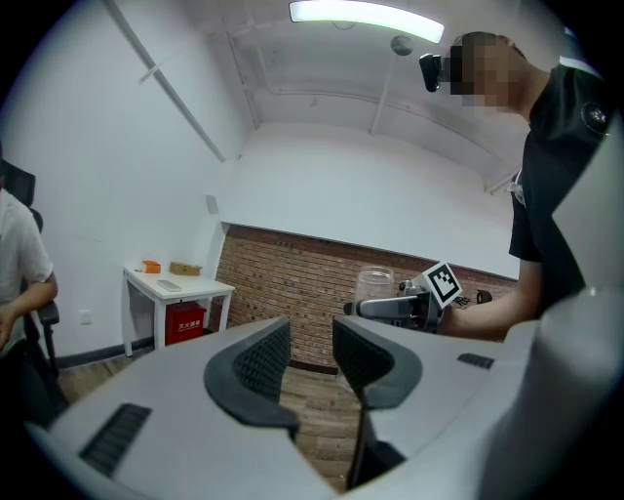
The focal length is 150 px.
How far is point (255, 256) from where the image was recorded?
61.51 inches

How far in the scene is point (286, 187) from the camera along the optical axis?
4.998 feet

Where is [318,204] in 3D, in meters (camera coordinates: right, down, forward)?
(0.067, -0.453, 1.471)

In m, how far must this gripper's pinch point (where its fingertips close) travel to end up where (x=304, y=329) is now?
1.500

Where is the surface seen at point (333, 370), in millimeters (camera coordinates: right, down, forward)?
(232, 1277, 1279)

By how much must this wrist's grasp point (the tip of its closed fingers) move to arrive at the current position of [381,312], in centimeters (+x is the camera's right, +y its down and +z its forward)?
(8.9, 3.6, 7.4)

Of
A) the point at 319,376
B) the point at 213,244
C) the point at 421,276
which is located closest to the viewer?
the point at 421,276

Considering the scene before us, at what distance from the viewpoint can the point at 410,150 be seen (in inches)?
62.26

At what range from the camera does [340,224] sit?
4.681 feet

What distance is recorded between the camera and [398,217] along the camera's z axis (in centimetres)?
141.6

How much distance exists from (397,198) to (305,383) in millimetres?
2088

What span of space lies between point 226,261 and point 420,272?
221.7cm

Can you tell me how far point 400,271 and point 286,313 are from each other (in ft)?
4.226

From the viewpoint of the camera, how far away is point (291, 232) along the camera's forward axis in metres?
1.454

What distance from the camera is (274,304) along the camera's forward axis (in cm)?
145.9

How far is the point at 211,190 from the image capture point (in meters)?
1.366

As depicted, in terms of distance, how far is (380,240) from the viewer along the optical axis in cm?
138.3

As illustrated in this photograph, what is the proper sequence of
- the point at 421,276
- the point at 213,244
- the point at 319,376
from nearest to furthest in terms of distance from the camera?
the point at 421,276
the point at 319,376
the point at 213,244

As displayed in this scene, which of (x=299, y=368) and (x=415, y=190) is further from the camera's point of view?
(x=415, y=190)

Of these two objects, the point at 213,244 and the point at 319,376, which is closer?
the point at 319,376

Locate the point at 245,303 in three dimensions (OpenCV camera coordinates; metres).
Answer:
(-0.725, 0.594, 1.475)

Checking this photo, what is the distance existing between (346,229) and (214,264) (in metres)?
1.508

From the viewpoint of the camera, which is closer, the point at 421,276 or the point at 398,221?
the point at 421,276

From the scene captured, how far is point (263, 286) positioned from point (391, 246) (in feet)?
4.520

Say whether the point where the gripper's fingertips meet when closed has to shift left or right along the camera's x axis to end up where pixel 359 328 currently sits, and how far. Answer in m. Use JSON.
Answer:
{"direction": "right", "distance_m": 0.024}

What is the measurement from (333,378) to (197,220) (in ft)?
7.129

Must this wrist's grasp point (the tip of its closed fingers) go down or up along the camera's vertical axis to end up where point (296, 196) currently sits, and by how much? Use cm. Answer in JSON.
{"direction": "up", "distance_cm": 60.1}
